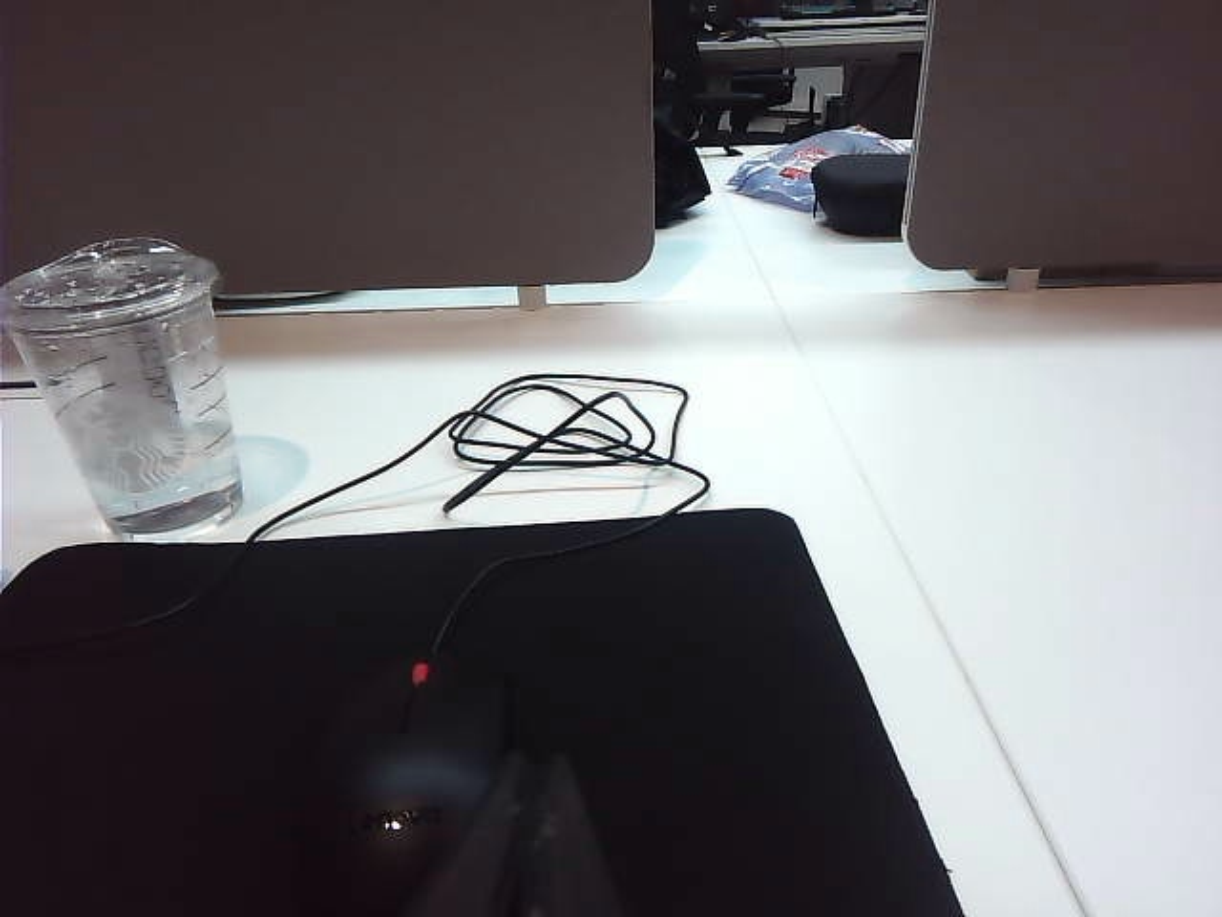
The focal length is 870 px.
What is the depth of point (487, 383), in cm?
58.6
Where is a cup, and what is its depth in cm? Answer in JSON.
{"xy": [111, 325], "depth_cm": 36.9}
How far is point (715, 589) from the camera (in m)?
0.375
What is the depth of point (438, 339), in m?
0.661
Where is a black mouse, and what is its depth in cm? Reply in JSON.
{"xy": [413, 749], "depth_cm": 26.4}
